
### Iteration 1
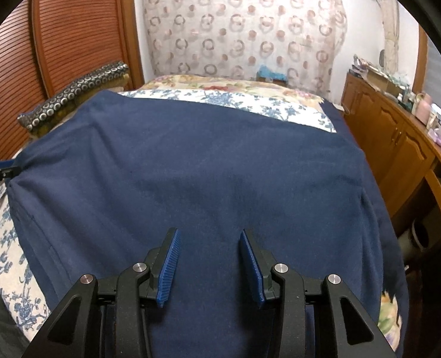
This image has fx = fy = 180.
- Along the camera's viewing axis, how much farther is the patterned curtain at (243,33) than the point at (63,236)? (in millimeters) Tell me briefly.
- by 1380 mm
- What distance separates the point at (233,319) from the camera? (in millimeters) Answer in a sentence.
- That's 86 mm.
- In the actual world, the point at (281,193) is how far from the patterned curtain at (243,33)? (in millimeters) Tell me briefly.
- Roughly 2080 mm in a straight line.
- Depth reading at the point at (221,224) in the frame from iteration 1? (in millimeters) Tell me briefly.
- About 130 mm.

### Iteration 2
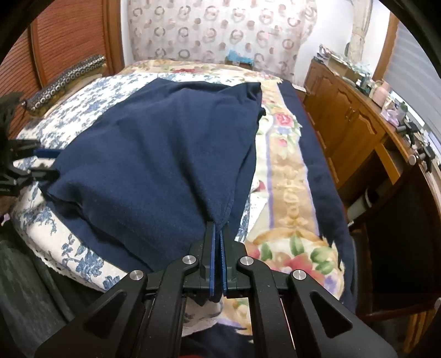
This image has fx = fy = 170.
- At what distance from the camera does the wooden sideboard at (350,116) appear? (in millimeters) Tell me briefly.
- Estimated at 905 mm.
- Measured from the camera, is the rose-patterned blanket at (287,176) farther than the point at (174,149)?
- yes
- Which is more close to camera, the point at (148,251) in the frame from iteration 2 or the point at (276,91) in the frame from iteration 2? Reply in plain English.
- The point at (148,251) in the frame from iteration 2, by the look of it.
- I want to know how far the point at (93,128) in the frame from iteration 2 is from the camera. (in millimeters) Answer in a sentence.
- I'd estimate 193 mm.
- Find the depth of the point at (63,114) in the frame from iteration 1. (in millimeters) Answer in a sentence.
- It's 273 mm away.
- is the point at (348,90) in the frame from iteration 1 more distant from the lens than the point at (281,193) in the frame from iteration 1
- yes
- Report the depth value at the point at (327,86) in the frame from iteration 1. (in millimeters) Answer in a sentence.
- It's roughly 1615 mm from the lens.
